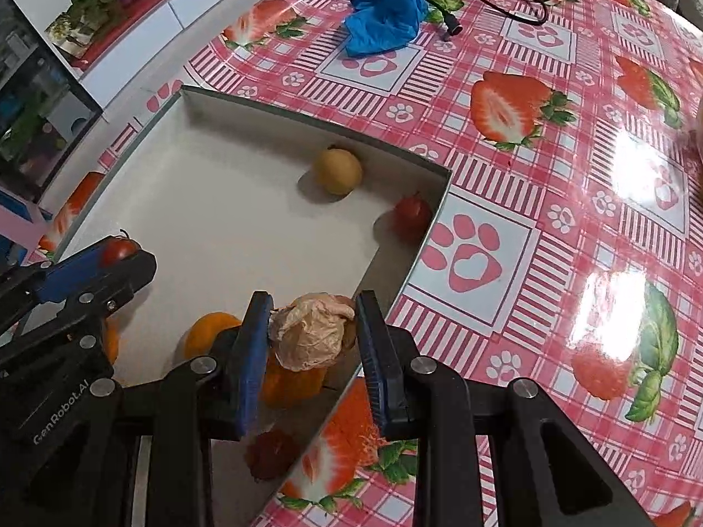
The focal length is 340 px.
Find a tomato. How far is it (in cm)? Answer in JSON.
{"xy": [413, 215], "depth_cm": 16.6}
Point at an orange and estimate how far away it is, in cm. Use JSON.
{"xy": [201, 335], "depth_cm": 14.5}
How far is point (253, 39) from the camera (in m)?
0.29
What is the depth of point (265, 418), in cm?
14.9
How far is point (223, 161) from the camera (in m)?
0.24
